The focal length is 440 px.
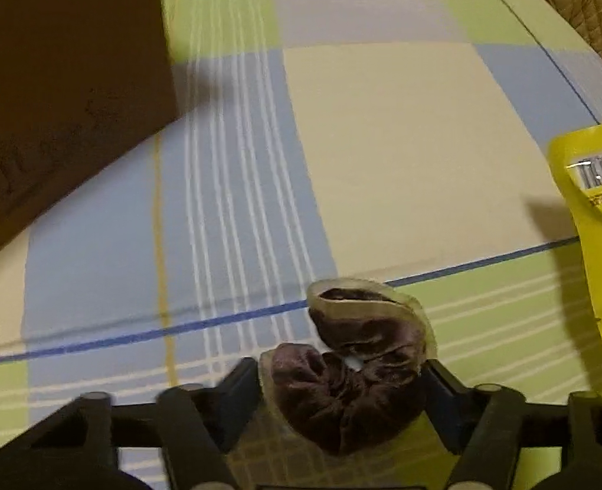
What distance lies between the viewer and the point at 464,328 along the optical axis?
7.03 inches

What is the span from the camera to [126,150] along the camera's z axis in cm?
21.7

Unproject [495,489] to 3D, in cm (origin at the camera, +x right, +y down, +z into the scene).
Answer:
(3.0, 3.9, 5.7)

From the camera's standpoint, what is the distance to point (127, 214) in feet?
0.65

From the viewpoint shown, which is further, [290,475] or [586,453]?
[290,475]

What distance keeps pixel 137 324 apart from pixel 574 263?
21.4 cm

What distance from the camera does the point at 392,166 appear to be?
22.2 cm

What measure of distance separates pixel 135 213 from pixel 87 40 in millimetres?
84

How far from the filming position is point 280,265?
19.0 cm

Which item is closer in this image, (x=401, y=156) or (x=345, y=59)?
(x=401, y=156)

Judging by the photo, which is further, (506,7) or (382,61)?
(506,7)

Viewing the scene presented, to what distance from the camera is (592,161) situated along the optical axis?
151 mm

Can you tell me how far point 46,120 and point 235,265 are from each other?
0.354 ft

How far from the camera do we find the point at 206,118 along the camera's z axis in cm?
23.3

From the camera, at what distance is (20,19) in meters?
0.12

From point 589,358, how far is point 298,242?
0.15 meters

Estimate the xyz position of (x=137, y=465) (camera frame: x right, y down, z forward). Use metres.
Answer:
(-0.063, 0.081, 0.142)
